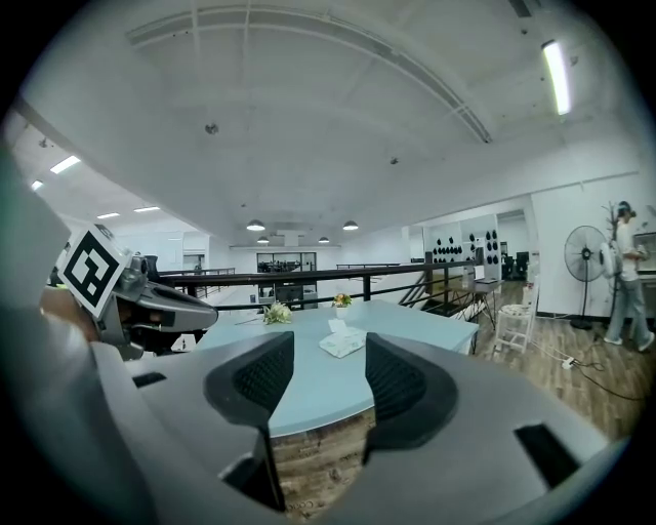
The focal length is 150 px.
Looking at this photo, what's the depth of the surface at (433, 155)?
Answer:
Depth: 276 cm.
How far from the camera would you say the surface at (315, 294) is?
Answer:
Around 780 cm.
Tell me how far into the scene the surface at (316, 209) sits, measured from the camera.
Answer:
Its depth is about 551 cm.
Quick one: depth of the surface at (315, 180)?
Answer:
It's roughly 385 cm from the lens.
At what distance from the camera does the surface at (300, 362) appear?
Answer:
Its depth is about 44 cm.
If I'm looking through this camera, how far away is the surface at (235, 131)?
Answer:
About 195 cm from the camera.
Camera distance of the surface at (263, 205)?
Answer:
Estimated at 474 cm.
